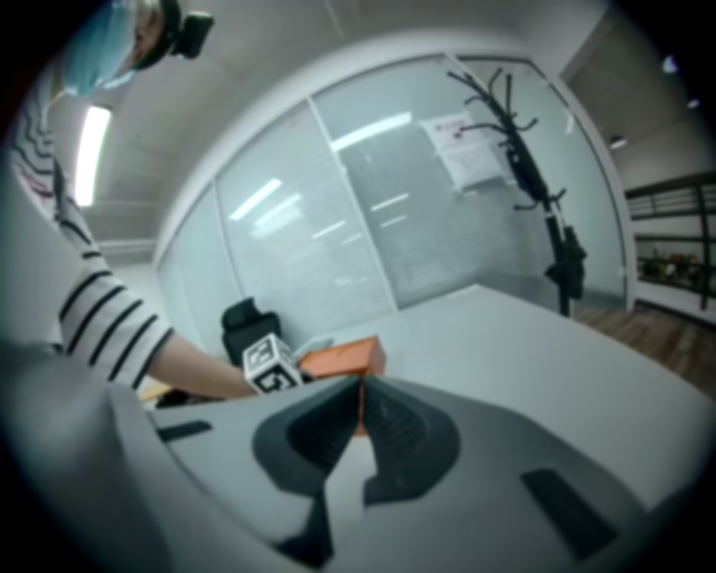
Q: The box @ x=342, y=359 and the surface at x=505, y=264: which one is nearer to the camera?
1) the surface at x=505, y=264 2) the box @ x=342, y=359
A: 2) the box @ x=342, y=359
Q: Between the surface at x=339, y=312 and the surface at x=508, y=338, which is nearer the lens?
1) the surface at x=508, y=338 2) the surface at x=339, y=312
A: 1) the surface at x=508, y=338
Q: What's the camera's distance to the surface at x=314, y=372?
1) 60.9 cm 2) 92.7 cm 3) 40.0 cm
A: 3) 40.0 cm
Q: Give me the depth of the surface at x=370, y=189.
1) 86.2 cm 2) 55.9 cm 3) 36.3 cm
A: 1) 86.2 cm
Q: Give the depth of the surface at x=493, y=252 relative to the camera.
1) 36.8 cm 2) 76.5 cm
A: 2) 76.5 cm
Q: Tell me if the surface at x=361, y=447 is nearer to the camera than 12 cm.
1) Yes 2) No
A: 2) No
